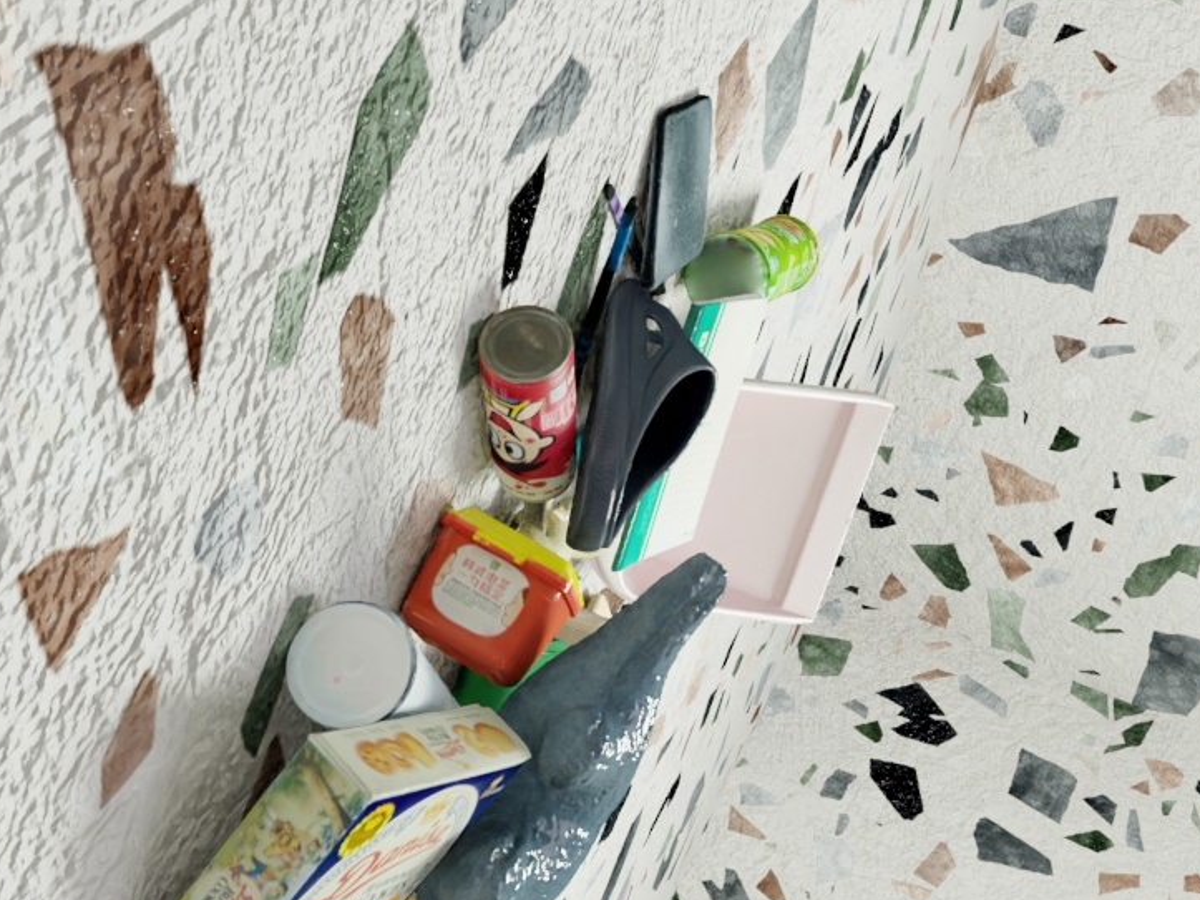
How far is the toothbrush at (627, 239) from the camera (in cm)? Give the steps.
Edge pixels: (613, 185), (612, 281)
True size across the view ≈ 6.6 cm
Size in the image = √((613 − 612)² + (281 − 185)²) = 96 px
Focal length ≈ 1520 px
Distance from the camera = focal length × true size / size in the image = 1520 × 6.6 / 96 = 104.5 cm
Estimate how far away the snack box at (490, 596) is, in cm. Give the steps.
Edge pixels: (438, 523), (578, 612)
True size across the view ≈ 9.9 cm
Size in the image = √((578 − 438)² + (612 − 523)²) = 166 px
Distance from the camera = focal length × true size / size in the image = 1520 × 9.9 / 166 = 90.7 cm
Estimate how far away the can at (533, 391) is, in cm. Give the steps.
Edge pixels: (523, 306), (533, 503)
True size across the view ≈ 11.6 cm
Size in the image = √((533 − 523)² + (503 − 306)²) = 197 px
Distance from the camera = focal length × true size / size in the image = 1520 × 11.6 / 197 = 89.5 cm
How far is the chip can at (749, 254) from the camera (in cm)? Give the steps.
Edge pixels: (683, 285), (818, 242)
True size across the view ≈ 12.1 cm
Size in the image = √((818 − 683)² + (285 − 242)²) = 142 px
Distance from the camera = focal length × true size / size in the image = 1520 × 12.1 / 142 = 129.5 cm
